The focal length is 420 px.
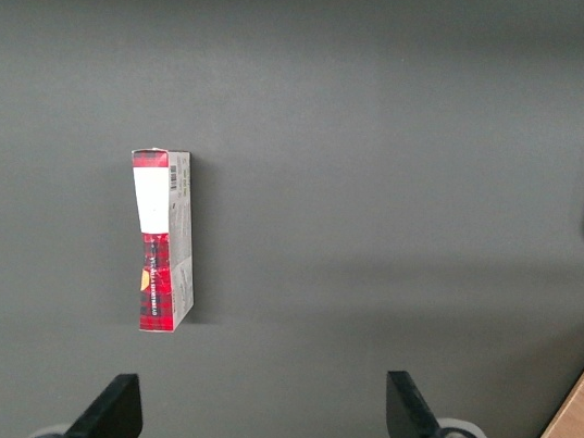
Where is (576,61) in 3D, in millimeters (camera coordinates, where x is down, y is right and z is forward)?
(-187, 339, 511)

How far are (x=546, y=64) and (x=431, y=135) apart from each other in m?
0.156

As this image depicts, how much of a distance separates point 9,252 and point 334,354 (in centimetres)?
45.5

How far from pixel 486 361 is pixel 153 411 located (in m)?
0.485

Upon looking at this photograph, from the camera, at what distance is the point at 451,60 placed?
1.678ft

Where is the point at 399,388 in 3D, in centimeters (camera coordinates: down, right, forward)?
(5.0, 3.2, 12.2)

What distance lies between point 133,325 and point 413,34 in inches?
20.60

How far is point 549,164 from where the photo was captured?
1.743 feet

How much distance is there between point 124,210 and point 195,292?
141mm

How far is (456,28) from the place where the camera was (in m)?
0.506

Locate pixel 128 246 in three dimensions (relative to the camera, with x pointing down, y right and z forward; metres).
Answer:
(0.036, -0.213, 0.548)

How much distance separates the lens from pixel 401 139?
52.7 cm

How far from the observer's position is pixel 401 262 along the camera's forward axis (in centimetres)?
55.3

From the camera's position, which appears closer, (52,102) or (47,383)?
(52,102)

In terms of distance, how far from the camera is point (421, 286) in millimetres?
558

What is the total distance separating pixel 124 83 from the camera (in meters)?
0.517

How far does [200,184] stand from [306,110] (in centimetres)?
16.0

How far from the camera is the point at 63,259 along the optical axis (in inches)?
21.72

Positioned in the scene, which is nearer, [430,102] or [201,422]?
[430,102]

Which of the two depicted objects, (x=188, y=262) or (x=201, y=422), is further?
(x=201, y=422)

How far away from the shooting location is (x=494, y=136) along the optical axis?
526mm
